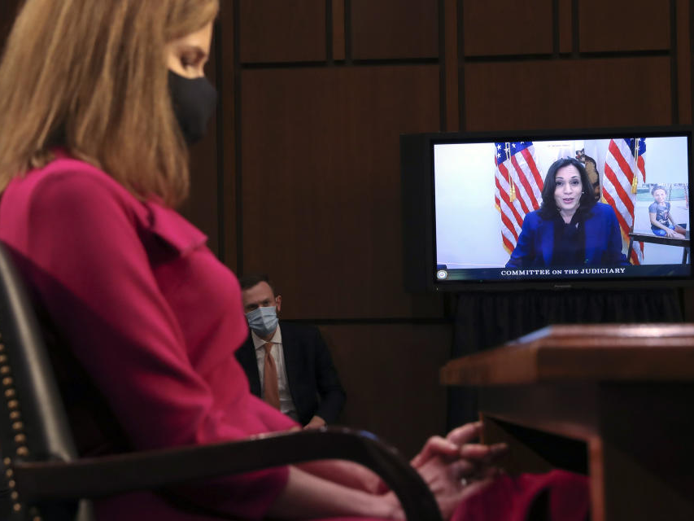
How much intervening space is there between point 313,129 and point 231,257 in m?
0.85

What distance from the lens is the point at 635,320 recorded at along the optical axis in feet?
14.3

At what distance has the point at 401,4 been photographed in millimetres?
4781

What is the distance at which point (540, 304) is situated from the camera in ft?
14.4

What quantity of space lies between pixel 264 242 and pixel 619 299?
1913 millimetres

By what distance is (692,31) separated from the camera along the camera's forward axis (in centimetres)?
464

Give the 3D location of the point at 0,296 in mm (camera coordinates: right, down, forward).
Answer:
(-321, 34, 799)

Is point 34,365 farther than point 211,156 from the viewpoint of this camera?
No

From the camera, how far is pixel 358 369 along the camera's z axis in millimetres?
4723

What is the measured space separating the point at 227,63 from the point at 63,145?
13.2 ft

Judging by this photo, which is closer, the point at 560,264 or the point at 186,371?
the point at 186,371

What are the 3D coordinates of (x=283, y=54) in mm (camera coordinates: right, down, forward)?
(-355, -1150, 4824)

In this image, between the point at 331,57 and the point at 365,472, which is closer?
the point at 365,472

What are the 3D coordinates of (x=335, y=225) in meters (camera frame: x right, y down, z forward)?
(-0.06, -0.20, 4.79)

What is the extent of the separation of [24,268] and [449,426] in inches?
151

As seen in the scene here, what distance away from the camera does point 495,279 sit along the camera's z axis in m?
4.36

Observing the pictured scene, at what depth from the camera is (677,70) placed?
4.64m

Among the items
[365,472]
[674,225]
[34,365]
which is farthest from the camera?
[674,225]

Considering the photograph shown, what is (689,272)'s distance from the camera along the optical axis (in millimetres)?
4261

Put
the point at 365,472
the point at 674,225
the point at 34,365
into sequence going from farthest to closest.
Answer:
the point at 674,225 > the point at 365,472 > the point at 34,365

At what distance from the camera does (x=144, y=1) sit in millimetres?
953

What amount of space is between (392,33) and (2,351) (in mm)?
4244

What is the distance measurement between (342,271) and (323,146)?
70 cm
